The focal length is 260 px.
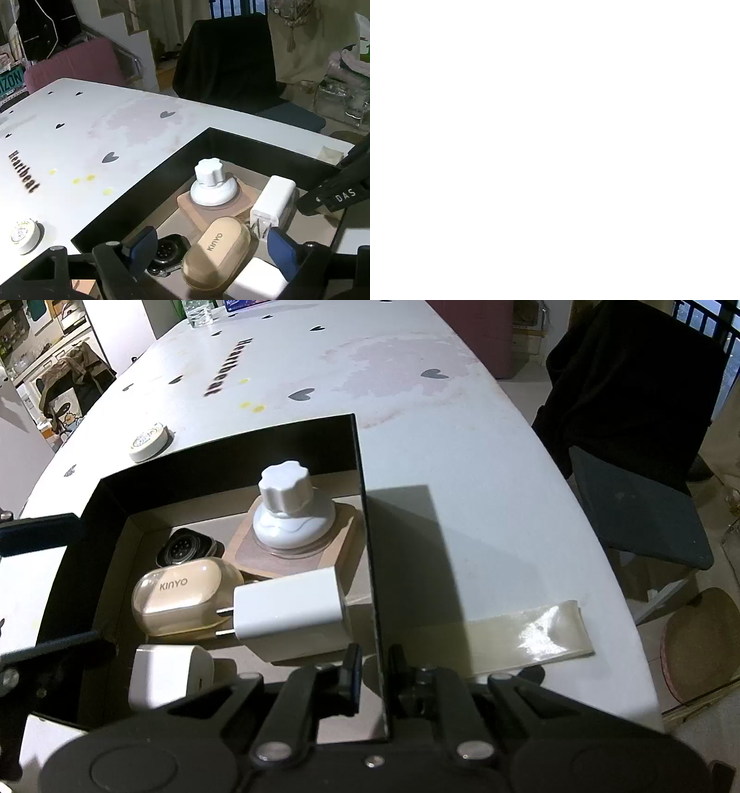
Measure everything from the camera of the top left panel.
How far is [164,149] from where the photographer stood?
0.39 m

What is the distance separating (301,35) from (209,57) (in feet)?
4.04

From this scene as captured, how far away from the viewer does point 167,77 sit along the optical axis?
262.4 centimetres

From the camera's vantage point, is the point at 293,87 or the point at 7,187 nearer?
the point at 7,187

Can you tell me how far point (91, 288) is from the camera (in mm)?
195

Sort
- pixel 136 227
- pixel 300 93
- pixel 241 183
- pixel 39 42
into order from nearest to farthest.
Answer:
pixel 136 227 → pixel 241 183 → pixel 39 42 → pixel 300 93

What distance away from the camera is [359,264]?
6.7 cm

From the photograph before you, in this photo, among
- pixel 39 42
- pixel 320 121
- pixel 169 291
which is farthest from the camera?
pixel 39 42

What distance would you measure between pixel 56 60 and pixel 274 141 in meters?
1.69

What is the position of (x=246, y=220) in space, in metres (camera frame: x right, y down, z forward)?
(0.061, 0.071, 0.244)

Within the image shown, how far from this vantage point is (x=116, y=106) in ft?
1.90

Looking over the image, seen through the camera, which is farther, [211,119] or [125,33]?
[125,33]

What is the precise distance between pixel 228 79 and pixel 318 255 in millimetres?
1032

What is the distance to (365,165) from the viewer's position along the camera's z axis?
0.446ft

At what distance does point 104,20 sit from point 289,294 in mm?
2242

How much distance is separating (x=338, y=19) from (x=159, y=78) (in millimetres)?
1775

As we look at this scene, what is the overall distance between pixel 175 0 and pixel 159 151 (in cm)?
273.7

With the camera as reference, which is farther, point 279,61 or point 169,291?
point 279,61

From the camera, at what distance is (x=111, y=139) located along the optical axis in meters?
0.45

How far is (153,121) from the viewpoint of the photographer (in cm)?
47.7

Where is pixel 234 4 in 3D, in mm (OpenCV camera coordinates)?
(476, -1550, 2354)

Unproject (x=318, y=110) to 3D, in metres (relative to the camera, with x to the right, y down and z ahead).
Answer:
(1.020, -0.325, 1.778)

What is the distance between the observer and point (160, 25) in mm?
2715
